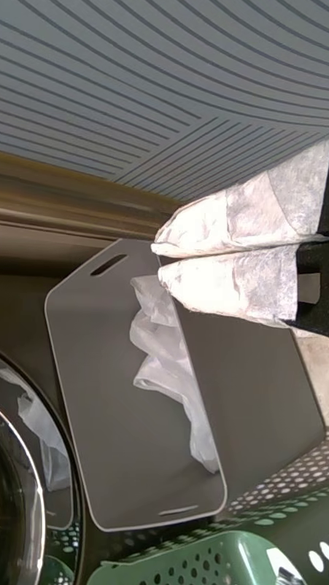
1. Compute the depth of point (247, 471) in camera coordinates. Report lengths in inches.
20.4 inches
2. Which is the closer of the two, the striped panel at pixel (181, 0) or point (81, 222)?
the striped panel at pixel (181, 0)
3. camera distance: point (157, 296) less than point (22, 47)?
no
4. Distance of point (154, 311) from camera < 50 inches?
yes
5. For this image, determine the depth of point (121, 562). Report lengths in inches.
24.8 inches
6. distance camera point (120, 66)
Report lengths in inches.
10.8 inches
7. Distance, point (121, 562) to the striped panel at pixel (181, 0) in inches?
25.4 inches
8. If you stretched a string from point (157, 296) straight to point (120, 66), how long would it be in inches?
15.7 inches
